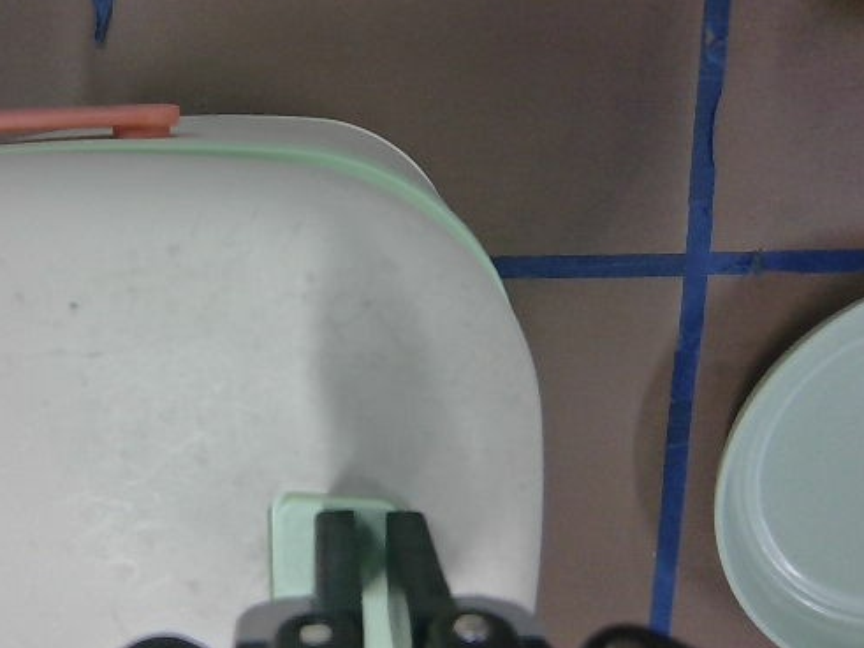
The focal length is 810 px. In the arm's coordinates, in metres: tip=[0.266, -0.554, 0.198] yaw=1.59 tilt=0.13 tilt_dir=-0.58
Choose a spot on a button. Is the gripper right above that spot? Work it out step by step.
Button: pixel (298, 522)
Spot straight below the gripper: (372, 309)
Error right in the image ≈ -0.015 m
Error up in the image ≈ 0.006 m (measured parallel to the ground, though from here the point appears below the landing spot)
Image right, in the arm's axes = (cos(yaw), sin(yaw)) = (cos(1.59), sin(1.59)) = (-0.019, 1.000)
Image up, in the arm's axes = (-sin(yaw), cos(yaw)) = (-1.000, -0.019)
Move = error right × image right + error up × image up = -0.015 × (-0.019, 1.000) + 0.006 × (-1.000, -0.019) = (-0.006, -0.015) m
New position = tip + move = (0.266, -0.554) + (-0.006, -0.015) = (0.260, -0.569) m
Distance to move = √((-0.006)² + (-0.015)²) = 0.016 m
Lined up (within 0.02 m)? 0.016 < 0.02, so yes
